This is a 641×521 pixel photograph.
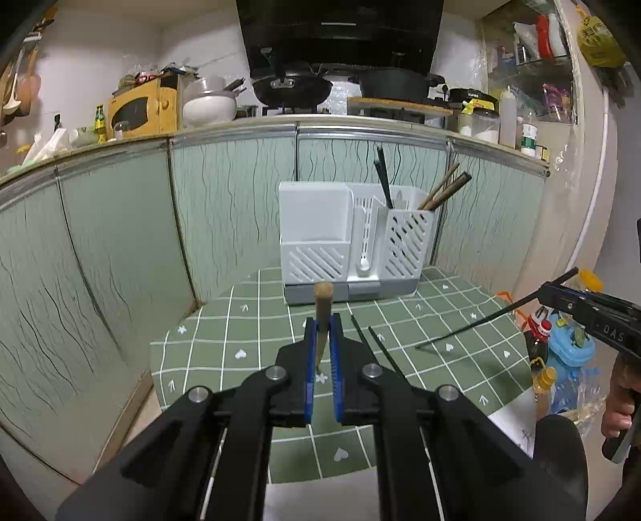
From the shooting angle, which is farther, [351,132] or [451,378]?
[351,132]

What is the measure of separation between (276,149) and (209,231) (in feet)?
1.203

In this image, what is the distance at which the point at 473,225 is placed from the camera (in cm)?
68.6

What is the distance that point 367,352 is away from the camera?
9.4 centimetres

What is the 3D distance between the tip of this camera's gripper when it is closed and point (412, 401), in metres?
0.074

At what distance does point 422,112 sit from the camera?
29.81 inches

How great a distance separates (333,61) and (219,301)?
3.936 feet

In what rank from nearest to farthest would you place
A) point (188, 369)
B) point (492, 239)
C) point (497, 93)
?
point (188, 369)
point (492, 239)
point (497, 93)

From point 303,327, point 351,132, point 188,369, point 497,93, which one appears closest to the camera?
point 188,369

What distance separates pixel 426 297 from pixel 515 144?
718 mm

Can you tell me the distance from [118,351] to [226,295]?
1.514 feet

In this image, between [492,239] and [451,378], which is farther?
[492,239]

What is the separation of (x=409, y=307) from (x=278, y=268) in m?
0.270

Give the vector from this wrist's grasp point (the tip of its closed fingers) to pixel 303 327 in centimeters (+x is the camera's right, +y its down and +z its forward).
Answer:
(-2.5, 5.6, 22.5)

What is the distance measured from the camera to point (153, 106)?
2.306 ft

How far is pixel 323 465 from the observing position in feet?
0.594

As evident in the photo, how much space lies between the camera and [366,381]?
0.074 meters

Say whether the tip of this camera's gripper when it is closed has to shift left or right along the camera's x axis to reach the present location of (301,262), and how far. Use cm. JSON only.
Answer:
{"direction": "left", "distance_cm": 2.7}

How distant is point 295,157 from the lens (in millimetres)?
662

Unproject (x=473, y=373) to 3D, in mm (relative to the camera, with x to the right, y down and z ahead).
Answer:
(213, 149, 270)

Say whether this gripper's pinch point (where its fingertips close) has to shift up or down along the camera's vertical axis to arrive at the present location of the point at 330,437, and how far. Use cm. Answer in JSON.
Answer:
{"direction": "down", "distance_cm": 14.2}

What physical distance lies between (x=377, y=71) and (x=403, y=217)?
75.1 cm

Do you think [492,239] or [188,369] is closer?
[188,369]

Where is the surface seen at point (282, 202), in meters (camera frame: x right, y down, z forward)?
(-0.054, -0.091, 0.346)

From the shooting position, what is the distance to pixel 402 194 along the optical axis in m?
0.412

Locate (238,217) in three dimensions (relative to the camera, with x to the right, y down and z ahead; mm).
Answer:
(-269, -159, 765)

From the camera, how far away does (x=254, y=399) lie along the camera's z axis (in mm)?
66
